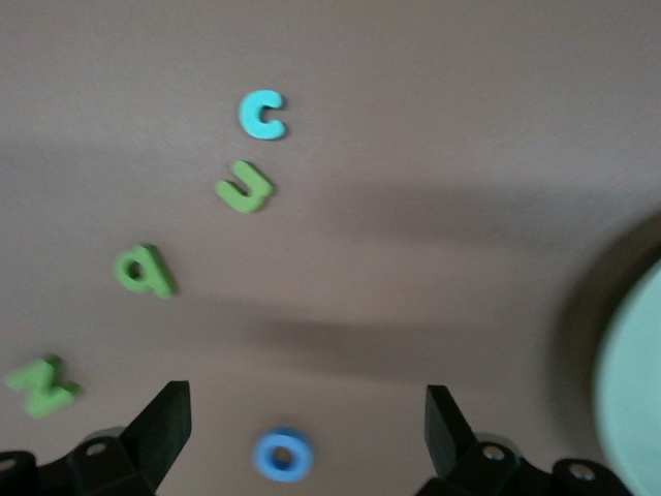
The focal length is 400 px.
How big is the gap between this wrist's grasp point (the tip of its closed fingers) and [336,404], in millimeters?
87

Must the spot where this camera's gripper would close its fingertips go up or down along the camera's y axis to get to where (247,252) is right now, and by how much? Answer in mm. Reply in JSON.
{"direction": "up", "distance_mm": 62}

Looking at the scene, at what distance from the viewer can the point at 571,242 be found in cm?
22.2

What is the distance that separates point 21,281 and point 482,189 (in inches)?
10.81

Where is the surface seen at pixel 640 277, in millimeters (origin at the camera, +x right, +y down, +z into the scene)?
(174, 14, 224)

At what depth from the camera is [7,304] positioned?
24.1 cm

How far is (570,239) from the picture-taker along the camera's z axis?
0.728 ft

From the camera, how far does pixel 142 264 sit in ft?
0.74

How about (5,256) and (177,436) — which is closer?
(177,436)

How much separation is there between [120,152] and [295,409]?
7.17 inches

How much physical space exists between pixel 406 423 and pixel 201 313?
14.1 cm

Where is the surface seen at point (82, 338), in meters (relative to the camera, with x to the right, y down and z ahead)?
(-0.154, 0.053, 0.243)

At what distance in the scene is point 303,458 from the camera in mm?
244

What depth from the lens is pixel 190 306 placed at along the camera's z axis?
23.7cm

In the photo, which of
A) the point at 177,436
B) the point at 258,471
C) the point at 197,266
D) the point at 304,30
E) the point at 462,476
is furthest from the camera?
the point at 258,471

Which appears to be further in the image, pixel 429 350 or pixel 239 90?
pixel 429 350

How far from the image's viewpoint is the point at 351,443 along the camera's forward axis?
0.819 ft

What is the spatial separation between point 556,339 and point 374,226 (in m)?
0.13

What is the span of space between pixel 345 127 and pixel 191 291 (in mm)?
129

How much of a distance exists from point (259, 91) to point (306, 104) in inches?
0.99

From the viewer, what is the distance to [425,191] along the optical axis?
0.722 ft

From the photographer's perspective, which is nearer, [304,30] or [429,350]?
[304,30]

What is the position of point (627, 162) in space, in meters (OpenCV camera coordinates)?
(0.158, -0.048, 0.214)

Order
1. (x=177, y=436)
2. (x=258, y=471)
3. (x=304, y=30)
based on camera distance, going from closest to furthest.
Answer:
(x=177, y=436) < (x=304, y=30) < (x=258, y=471)

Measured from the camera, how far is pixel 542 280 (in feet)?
0.74

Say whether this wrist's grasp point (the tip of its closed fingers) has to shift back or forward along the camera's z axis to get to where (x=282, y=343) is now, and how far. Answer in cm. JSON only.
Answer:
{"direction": "forward", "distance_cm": 7.5}

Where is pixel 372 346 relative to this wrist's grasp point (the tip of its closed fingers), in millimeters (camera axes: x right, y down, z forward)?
(33, -6, 73)
